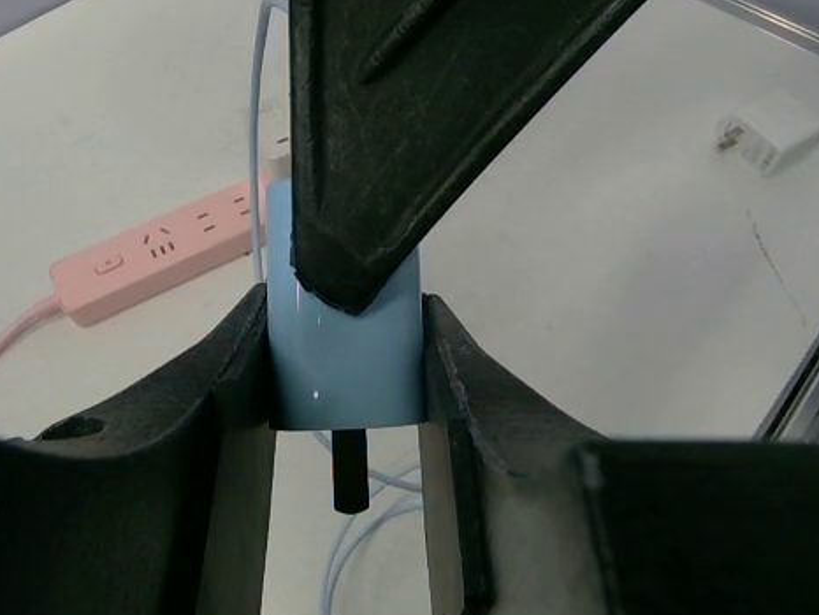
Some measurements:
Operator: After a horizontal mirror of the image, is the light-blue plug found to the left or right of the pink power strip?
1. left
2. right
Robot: 1
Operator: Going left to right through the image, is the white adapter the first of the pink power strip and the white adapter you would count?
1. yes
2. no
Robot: 2
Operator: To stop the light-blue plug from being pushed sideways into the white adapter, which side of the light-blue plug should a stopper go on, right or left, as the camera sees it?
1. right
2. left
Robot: 1
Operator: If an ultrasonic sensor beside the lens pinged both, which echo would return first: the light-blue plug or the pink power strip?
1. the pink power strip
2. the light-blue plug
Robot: 2
